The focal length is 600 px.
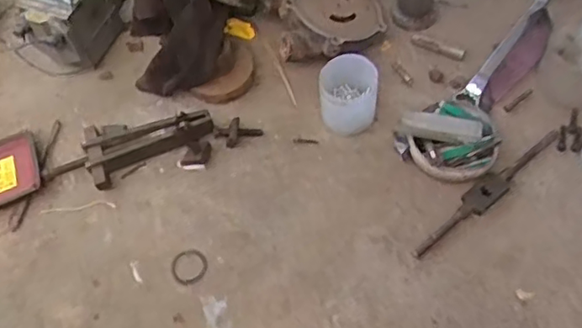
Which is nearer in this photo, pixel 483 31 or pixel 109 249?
pixel 109 249

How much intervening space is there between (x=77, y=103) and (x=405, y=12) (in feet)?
1.966

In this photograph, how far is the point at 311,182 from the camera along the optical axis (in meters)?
0.962

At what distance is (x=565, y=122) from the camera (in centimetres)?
103.2

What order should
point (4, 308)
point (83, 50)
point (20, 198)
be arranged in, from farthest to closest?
point (83, 50) > point (20, 198) > point (4, 308)

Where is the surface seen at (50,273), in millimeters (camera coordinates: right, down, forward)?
(-353, 162, 884)

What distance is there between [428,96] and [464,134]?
0.403 feet

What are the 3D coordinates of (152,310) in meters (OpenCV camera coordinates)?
(-0.196, 0.208, 0.852)

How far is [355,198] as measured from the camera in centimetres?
93.9

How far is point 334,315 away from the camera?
0.849 metres

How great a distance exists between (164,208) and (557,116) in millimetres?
679

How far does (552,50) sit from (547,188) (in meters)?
0.243

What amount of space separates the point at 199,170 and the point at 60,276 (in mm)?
261

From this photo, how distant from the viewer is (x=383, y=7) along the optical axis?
1065 mm

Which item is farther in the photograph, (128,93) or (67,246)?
(128,93)

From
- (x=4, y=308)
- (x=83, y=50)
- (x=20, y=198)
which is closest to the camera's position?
(x=4, y=308)

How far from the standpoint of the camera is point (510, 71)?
106.2 centimetres

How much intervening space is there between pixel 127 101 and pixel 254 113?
0.218 metres

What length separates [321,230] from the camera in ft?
2.982

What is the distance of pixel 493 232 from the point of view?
0.917 meters

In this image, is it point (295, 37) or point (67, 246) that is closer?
point (67, 246)

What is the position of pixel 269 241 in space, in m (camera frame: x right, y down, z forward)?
(-0.032, 0.117, 0.906)

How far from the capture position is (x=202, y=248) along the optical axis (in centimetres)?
89.6
